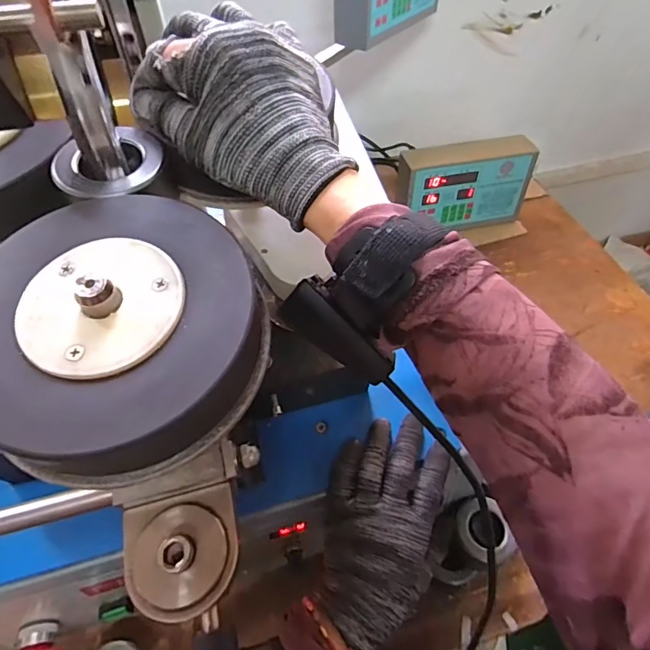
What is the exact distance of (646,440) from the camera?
178 millimetres

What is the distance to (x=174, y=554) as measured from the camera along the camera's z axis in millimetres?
257

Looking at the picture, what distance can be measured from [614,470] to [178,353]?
0.177 metres

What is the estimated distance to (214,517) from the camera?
27.7 centimetres

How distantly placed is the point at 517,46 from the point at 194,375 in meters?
0.989

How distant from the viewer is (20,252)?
22.5 centimetres

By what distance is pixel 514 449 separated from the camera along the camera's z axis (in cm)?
19.5

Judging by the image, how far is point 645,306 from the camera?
0.716 m

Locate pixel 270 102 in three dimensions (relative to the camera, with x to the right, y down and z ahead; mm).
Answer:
(-27, -112, 225)

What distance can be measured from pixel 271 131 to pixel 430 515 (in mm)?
311

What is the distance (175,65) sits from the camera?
0.740 feet

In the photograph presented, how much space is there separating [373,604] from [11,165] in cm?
38.3

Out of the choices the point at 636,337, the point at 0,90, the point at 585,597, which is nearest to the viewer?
the point at 585,597

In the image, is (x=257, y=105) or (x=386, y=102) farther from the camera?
(x=386, y=102)

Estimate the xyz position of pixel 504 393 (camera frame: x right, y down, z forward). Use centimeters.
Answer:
(7.5, 2.8, 19.3)

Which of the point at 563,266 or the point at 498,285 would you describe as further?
the point at 563,266

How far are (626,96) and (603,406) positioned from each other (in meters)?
1.158

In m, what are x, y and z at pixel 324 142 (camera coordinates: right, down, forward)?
(0.000, -0.097, 0.238)

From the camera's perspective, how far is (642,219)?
1389mm

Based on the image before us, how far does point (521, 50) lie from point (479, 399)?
95.3 cm

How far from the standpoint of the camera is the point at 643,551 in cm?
16.7

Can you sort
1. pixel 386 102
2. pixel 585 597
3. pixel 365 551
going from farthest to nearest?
pixel 386 102 > pixel 365 551 > pixel 585 597

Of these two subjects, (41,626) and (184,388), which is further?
(41,626)
